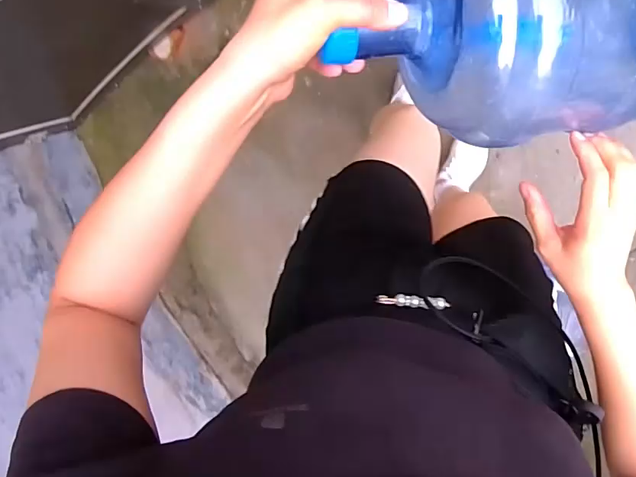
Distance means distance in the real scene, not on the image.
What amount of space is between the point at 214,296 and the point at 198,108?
5.326 feet

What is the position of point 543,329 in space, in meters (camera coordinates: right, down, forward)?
(0.229, 0.101, 0.443)

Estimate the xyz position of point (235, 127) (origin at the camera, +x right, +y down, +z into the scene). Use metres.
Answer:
(-0.054, -0.066, 0.286)

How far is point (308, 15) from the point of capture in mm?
251

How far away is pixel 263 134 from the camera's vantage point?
1.490 m

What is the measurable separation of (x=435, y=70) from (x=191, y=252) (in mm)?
1576

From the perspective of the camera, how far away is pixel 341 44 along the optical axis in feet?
0.922

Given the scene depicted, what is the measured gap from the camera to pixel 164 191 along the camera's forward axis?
285mm

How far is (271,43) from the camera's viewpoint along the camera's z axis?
260mm

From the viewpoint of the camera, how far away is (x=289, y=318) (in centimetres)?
46.2

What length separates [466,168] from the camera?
127.3 centimetres

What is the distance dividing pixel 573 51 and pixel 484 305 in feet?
0.909

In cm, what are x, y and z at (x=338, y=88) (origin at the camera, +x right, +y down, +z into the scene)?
(5.4, -47.0, 143.8)

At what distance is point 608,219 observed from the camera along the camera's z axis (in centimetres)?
31.1

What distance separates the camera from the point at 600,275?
1.075 feet
